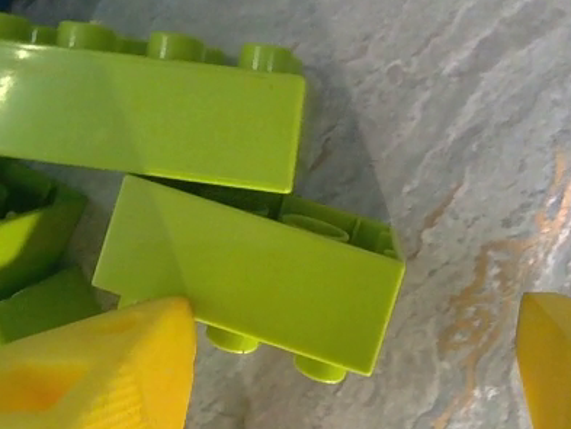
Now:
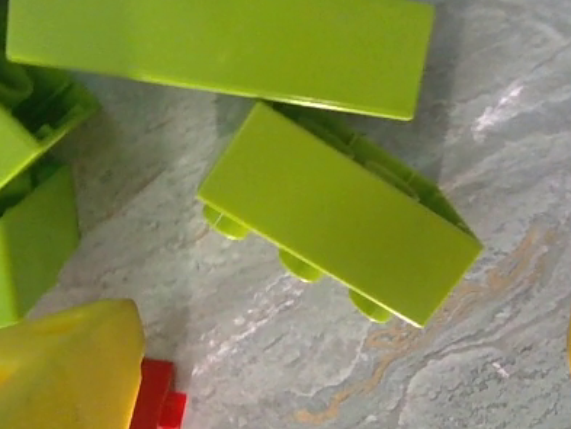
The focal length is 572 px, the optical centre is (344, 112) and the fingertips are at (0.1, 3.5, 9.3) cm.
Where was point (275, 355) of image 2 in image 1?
[349, 396]
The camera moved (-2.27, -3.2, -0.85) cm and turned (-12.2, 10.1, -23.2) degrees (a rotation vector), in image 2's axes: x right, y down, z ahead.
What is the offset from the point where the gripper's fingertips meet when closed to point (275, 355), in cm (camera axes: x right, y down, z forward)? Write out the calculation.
In image 1: (349, 396)
Lens distortion: small
With the camera's turn undone = (349, 396) rotated by (12.2, -10.1, 23.2) degrees = (169, 226)
Parallax in y = 226 - 355 = -129 px
Pixels from centre = 226 - 112 = 114 px
Depth = (focal length · move down - pixels from centre · move ahead) / parallax = (572 · (-3.2) - 114 · (-0.85)) / (-129) = (-1830.4 - (-96.9)) / (-129) = -1733.5 / (-129) = 13.4 cm
Right of the camera = (x - centre x) · depth / focal length = (275 - 344) · 13.4 / 572 = -1.6 cm
Down from the camera = (y - centre y) · depth / focal length = (355 - 112) · 13.4 / 572 = 5.7 cm
Offset = (right, down, depth) - fingertips = (-1.6, 5.7, 13.4) - (0.1, 3.5, 9.3) = (-1.7, 2.2, 4.1) cm
Between the fingers? no
